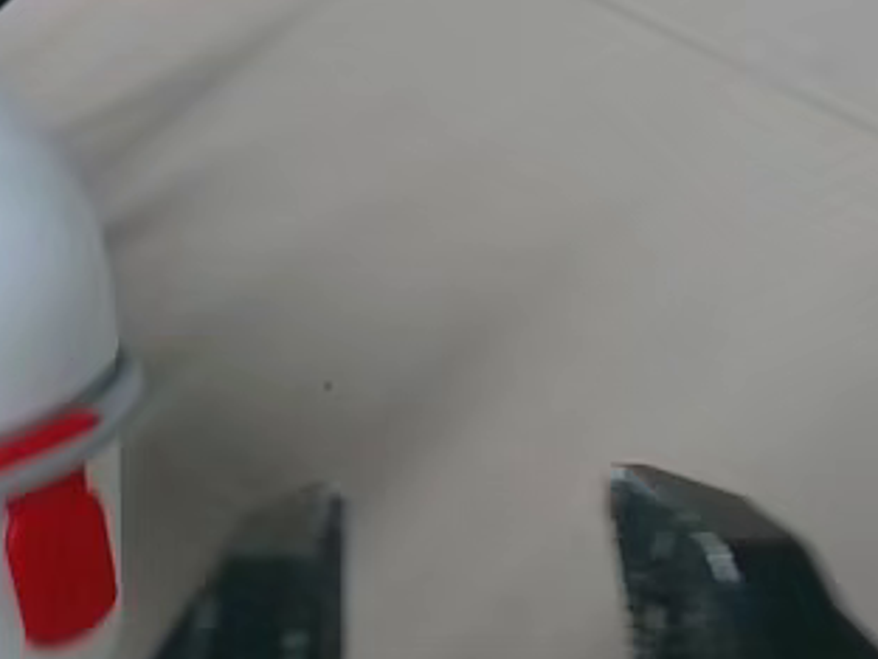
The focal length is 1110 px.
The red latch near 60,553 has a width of 0.014 m.
